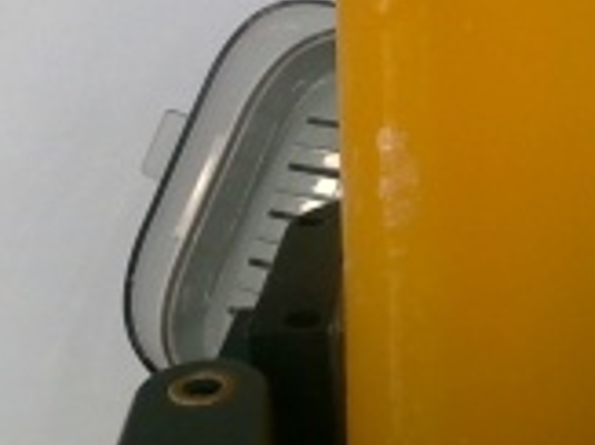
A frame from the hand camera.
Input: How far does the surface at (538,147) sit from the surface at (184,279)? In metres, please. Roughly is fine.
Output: 0.17 metres
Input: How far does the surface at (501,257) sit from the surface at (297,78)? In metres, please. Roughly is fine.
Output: 0.20 metres
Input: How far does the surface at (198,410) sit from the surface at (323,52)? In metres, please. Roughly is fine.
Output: 0.20 metres
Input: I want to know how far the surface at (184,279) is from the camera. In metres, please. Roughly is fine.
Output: 0.24 metres
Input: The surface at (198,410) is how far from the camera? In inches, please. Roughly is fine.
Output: 3 inches
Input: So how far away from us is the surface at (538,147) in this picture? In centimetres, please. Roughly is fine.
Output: 8 centimetres
